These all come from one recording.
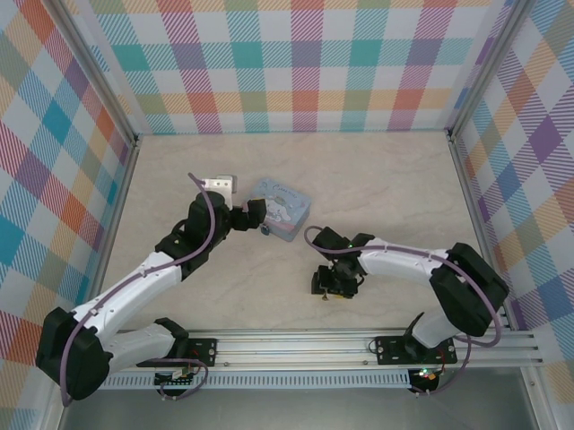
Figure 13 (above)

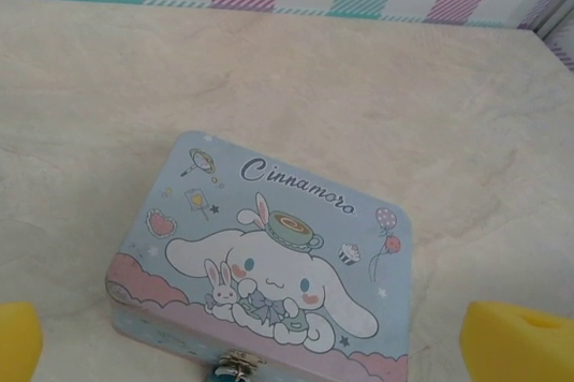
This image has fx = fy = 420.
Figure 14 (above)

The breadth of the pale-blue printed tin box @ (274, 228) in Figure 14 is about 17.2cm.
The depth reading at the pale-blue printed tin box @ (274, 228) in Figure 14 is 26.4cm.
